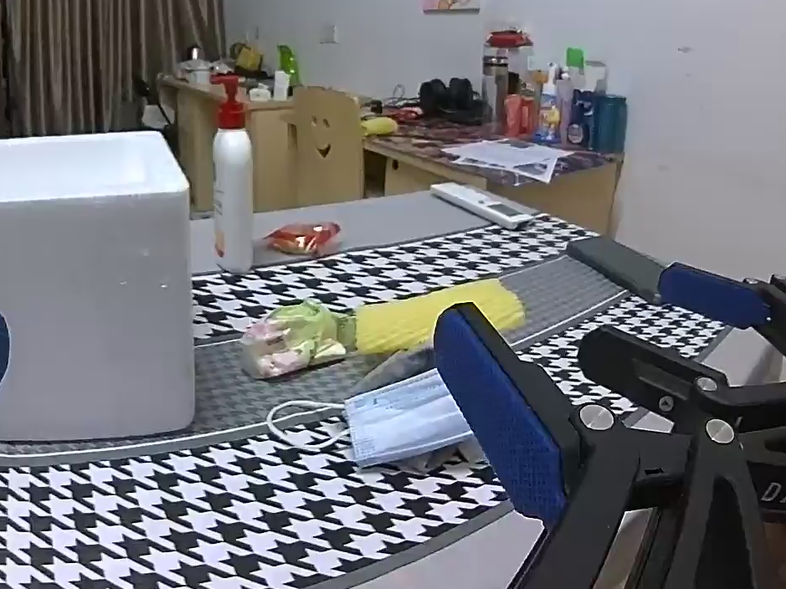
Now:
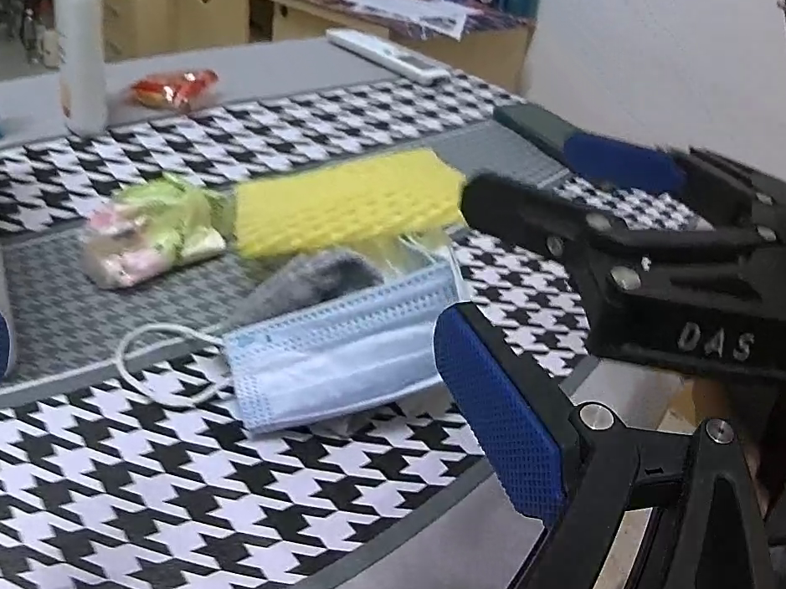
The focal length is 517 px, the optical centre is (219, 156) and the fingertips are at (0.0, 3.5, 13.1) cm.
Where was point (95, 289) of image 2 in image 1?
[250, 378]
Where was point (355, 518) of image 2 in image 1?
[427, 522]
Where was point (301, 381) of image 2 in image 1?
[396, 428]
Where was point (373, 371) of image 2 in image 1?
[445, 420]
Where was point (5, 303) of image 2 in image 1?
[195, 377]
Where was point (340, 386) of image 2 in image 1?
[421, 431]
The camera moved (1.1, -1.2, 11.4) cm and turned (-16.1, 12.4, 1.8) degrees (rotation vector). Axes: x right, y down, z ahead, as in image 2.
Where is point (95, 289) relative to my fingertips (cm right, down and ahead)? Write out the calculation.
In image 1: (250, 378)
Lens distortion: too large to triangulate
Estimated depth ≈ 26.1 cm
Right of the camera ≈ -6.5 cm
Down from the camera ≈ 7.0 cm
From the fingertips = (right, down, depth) − fingertips = (-6.5, 7.0, 26.1) − (0.0, 3.5, 13.1) = (-6.5, 3.5, 13.0) cm
Between the fingers? no
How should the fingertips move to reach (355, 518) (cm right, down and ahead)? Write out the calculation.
In image 1: (427, 522)
Lens distortion: too large to triangulate
Estimated depth ≈ 15.2 cm
Right of the camera ≈ 5.0 cm
Down from the camera ≈ 13.4 cm
From the fingertips = (right, down, depth) − fingertips = (5.0, 13.4, 15.2) − (0.0, 3.5, 13.1) = (5.0, 9.9, 2.1) cm
Between the fingers? no
